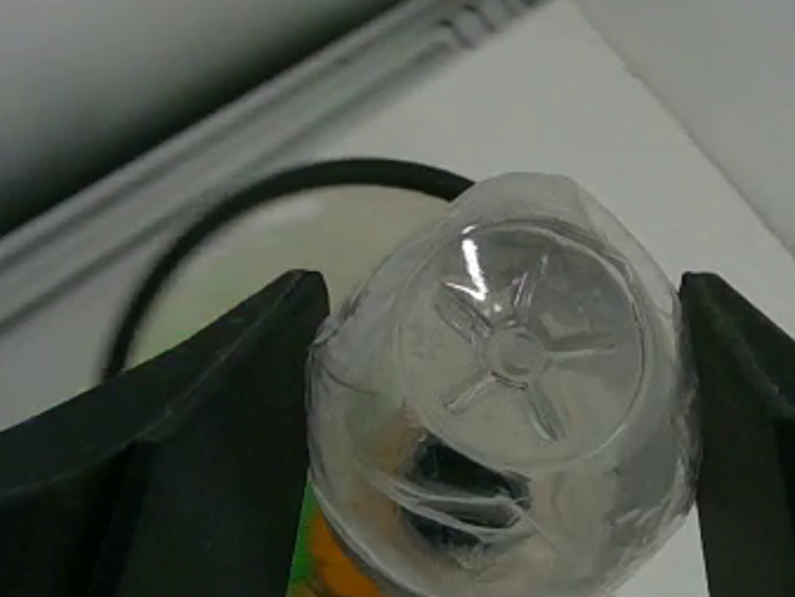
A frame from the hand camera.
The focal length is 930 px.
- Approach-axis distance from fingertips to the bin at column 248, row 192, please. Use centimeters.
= 12.9
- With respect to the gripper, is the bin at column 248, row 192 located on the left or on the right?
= left
